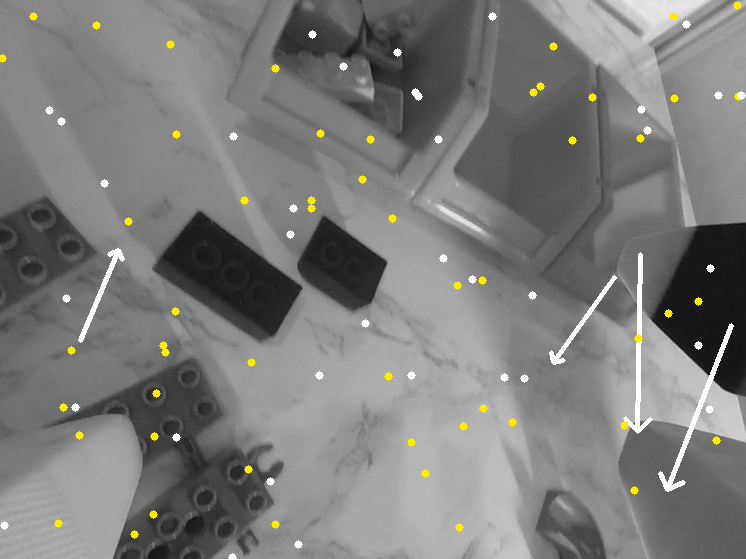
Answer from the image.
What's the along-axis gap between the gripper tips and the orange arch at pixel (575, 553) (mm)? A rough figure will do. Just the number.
127
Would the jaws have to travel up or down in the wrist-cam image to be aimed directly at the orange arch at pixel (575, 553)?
down
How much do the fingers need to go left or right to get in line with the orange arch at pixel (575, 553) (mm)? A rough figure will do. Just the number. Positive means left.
-132
